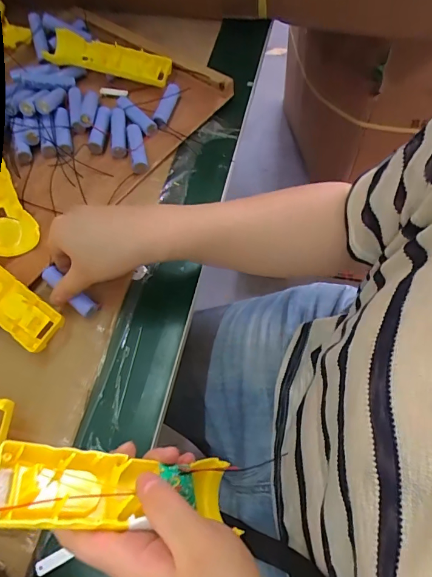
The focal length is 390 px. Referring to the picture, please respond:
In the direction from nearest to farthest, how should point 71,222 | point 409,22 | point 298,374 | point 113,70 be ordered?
point 71,222 < point 298,374 < point 113,70 < point 409,22

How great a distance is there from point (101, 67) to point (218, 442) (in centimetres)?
49.8

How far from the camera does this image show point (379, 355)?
0.238m

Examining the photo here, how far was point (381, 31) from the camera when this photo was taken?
2.105ft

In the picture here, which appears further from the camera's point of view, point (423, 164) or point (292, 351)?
point (292, 351)

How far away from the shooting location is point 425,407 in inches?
8.14

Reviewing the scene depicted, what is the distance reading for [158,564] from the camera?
218mm

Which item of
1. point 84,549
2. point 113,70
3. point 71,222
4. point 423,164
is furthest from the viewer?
point 113,70

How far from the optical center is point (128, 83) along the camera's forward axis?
519mm

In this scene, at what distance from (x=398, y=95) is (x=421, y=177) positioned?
2.583 ft

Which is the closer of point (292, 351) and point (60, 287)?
point (60, 287)

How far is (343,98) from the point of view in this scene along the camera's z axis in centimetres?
96.9

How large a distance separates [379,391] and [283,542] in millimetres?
222

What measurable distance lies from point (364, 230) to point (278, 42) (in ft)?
5.297

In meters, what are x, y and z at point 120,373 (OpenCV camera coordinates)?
(-0.093, 0.082, 0.382)

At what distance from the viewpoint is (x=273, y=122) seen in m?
1.611

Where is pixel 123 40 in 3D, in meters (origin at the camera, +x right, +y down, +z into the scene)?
(-0.131, -0.351, 0.558)

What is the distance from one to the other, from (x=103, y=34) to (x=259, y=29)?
23.4 cm

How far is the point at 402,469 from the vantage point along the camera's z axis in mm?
211

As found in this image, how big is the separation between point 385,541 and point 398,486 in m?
0.029

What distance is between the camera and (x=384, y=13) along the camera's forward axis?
1.946 feet

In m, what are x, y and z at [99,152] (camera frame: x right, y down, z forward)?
(-0.138, -0.162, 0.468)

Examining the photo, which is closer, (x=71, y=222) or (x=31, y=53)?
(x=71, y=222)
